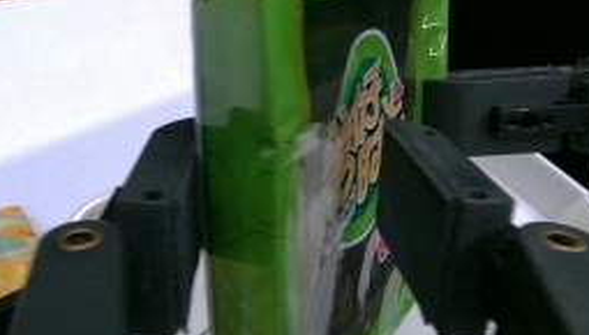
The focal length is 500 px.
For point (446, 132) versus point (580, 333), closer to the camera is point (580, 333).
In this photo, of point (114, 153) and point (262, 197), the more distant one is point (114, 153).
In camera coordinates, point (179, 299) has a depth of 7.6cm.
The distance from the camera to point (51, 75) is 30.3cm.
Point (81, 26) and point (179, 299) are 32.2cm apart.
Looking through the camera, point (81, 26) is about 34.3cm away.
